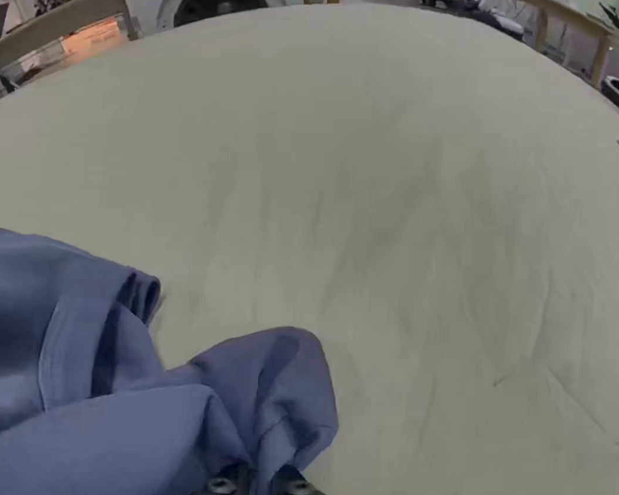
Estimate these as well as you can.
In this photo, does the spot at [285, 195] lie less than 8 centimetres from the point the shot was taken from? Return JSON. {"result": false}
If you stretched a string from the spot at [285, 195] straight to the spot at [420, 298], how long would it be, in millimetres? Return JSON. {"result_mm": 91}
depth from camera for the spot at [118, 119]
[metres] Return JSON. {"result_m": 0.280}
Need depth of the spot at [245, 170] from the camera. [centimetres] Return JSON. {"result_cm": 20.5}
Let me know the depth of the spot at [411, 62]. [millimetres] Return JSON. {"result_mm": 362}
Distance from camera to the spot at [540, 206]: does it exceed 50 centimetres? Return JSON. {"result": false}
